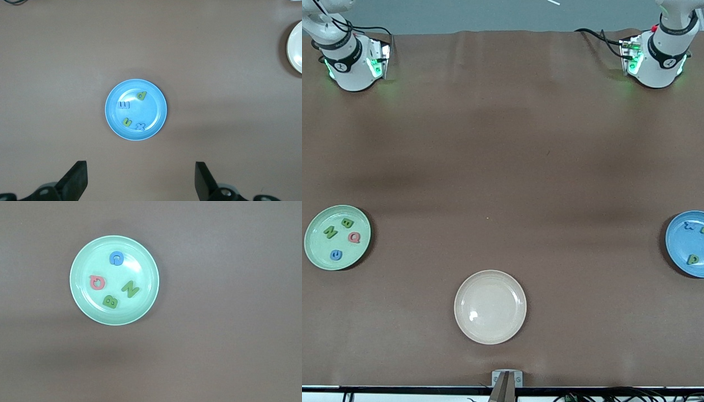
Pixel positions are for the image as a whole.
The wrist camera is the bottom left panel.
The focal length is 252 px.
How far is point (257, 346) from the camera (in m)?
0.603
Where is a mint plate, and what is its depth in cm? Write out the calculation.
Pixel: (145, 269)
Edges: (69, 280), (159, 280)
Span in pixels = 159 − 69 = 90 px
Real span ≈ 19.9 cm
Depth = focal length × real span / span in pixels = 252 × 19.9 / 90 = 55.7 cm
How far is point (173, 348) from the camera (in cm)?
60.5
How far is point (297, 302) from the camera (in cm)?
58.4
